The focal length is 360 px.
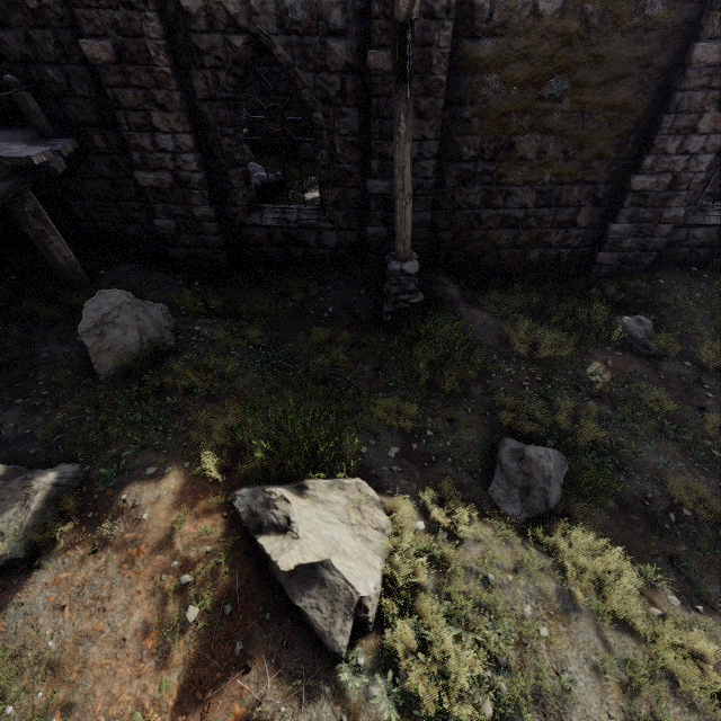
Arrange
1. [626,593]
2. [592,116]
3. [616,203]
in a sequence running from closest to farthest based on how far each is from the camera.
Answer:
[626,593], [592,116], [616,203]

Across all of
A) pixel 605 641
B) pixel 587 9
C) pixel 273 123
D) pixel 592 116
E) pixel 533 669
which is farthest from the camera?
pixel 273 123

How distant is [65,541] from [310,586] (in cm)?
277

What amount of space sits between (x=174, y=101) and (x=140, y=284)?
340cm

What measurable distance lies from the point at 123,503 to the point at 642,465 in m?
7.05

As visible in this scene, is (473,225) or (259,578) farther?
(473,225)

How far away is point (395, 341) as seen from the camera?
22.3 feet

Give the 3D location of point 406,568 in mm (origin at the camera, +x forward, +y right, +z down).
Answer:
(3529, 447, 2035)

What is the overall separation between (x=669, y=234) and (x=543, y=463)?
23.7ft

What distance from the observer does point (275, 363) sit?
615 centimetres

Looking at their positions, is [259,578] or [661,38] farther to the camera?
[661,38]

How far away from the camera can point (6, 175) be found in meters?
5.72

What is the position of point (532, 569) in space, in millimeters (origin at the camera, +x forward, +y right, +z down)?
(3891, 1854, 2255)

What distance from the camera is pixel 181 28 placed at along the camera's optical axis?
600cm

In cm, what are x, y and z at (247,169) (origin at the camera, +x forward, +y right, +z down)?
(773, -243, -409)

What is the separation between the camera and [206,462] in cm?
420

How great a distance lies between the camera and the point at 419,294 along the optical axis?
732cm

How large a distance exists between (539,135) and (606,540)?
7.10m

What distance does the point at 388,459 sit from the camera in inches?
194

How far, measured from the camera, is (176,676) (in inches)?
123

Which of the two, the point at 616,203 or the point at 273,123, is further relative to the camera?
the point at 273,123

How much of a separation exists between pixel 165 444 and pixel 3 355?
11.0 ft

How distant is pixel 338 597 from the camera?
3.15m
